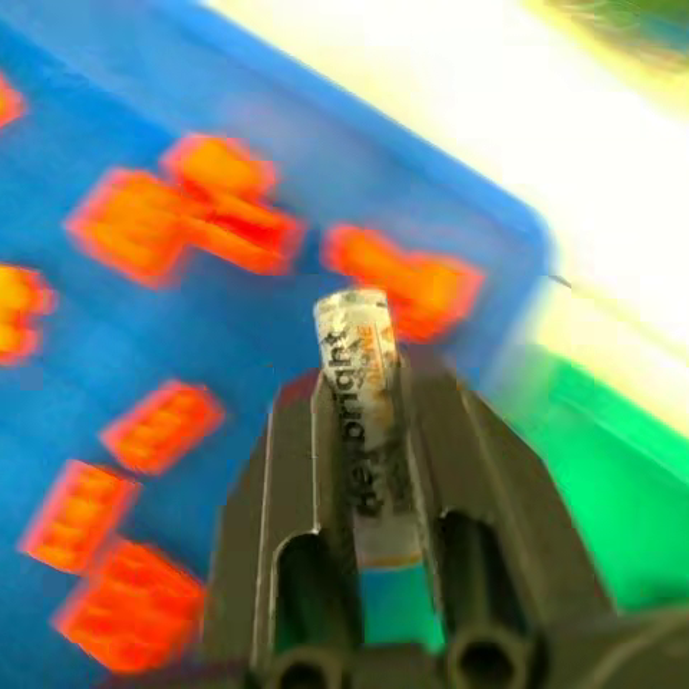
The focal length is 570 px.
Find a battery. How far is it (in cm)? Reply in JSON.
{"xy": [355, 333], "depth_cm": 9.5}
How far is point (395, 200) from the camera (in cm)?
22.2
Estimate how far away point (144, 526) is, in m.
0.18
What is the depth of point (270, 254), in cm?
20.9
